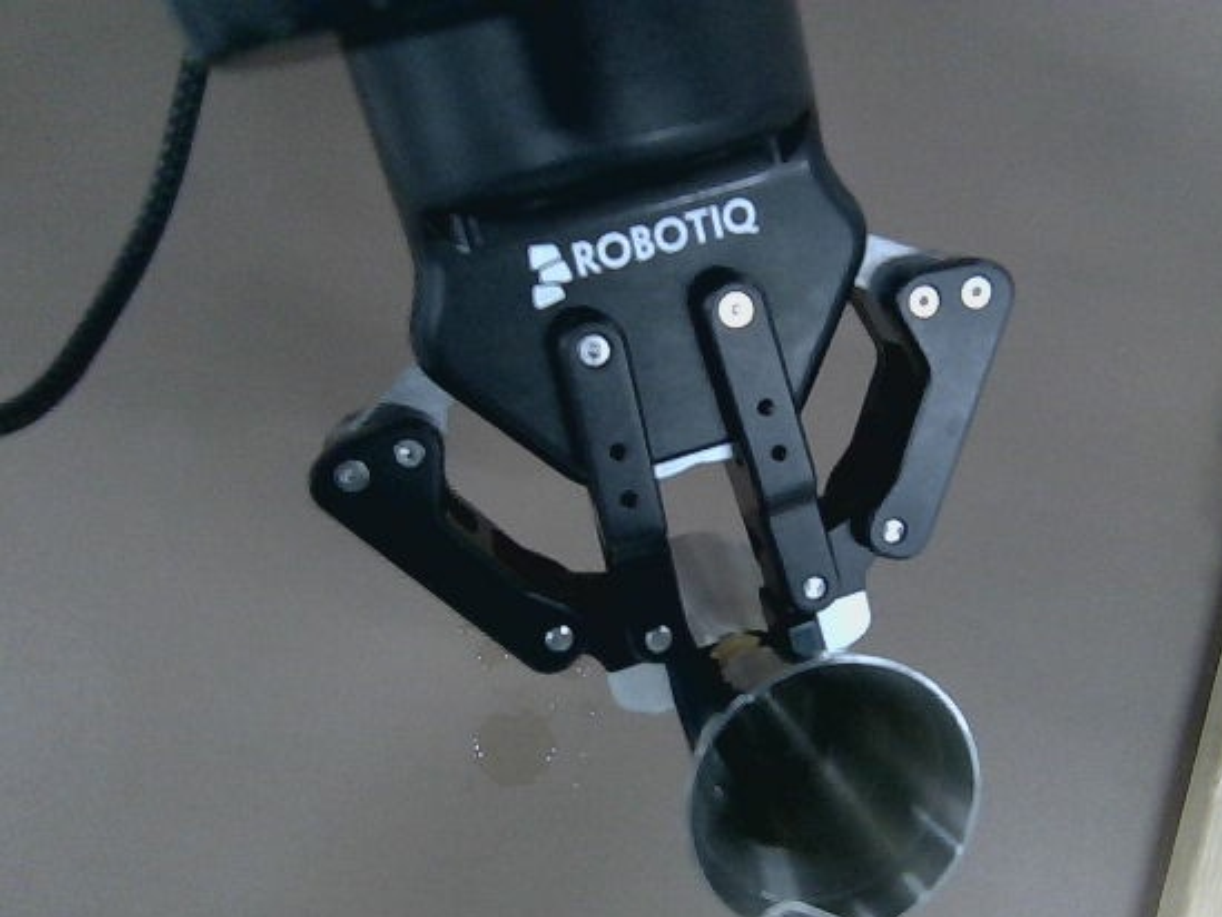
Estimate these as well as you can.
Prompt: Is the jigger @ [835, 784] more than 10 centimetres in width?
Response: nope

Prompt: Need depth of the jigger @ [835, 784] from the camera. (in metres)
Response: approximately 0.19 metres

